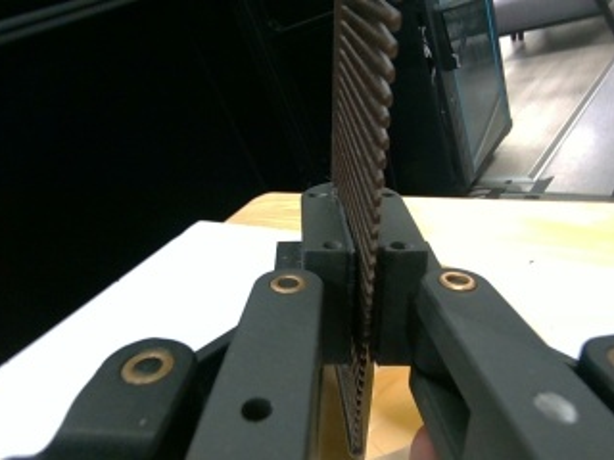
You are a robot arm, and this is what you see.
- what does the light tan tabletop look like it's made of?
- wood
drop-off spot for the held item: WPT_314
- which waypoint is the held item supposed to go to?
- WPT_314
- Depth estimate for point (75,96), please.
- Around 39.9in.
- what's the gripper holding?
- a thin brown ridged strip, like a comb
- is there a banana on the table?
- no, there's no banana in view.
